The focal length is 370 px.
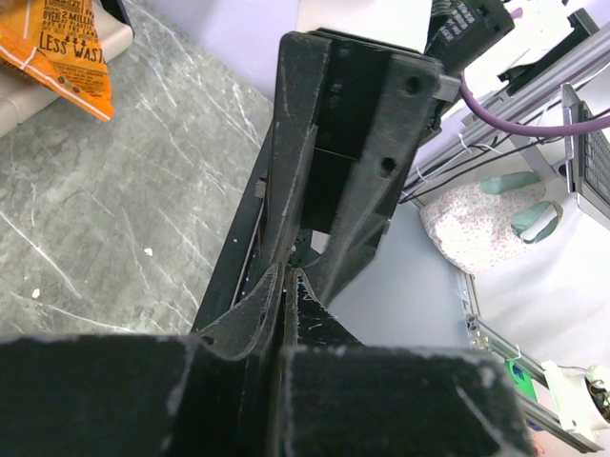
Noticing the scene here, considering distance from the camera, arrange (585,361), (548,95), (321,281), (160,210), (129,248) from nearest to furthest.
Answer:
1. (321,281)
2. (129,248)
3. (160,210)
4. (548,95)
5. (585,361)

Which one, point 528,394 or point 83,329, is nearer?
point 83,329

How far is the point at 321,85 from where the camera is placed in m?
0.156

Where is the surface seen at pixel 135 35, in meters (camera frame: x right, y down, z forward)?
(-0.249, -0.290, 0.547)

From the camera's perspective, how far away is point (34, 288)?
0.304 m

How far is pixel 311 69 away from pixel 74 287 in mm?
290

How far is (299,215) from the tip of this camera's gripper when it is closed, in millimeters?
55

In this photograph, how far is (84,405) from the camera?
0.031 meters

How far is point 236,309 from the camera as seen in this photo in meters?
0.098

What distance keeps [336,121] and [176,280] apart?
283 mm

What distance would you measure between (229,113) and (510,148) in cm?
53.7

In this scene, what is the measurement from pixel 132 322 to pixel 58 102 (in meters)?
0.260

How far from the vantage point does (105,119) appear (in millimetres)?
367

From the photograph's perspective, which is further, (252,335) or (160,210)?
(160,210)

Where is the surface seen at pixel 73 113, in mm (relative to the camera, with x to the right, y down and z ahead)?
(-256, -131, 411)

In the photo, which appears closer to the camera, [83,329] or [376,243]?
[376,243]

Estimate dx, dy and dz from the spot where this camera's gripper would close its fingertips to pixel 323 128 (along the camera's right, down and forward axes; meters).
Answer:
(0.015, -0.067, 0.030)

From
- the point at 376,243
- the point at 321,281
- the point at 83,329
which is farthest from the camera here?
the point at 83,329

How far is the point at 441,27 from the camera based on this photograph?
20.3 centimetres

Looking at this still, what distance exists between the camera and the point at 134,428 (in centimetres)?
3.0

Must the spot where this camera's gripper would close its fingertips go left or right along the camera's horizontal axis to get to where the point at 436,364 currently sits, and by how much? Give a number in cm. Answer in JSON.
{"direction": "right", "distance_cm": 1.8}

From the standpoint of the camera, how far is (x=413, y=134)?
152 millimetres

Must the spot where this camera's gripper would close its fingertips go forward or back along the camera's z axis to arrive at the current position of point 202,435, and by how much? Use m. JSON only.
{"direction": "back", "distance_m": 0.107}

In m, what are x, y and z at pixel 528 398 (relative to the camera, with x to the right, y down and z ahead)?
(0.459, 0.342, 0.753)

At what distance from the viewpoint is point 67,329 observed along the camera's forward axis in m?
0.304

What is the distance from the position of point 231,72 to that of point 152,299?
1.525ft

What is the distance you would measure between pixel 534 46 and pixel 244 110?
1.397 feet
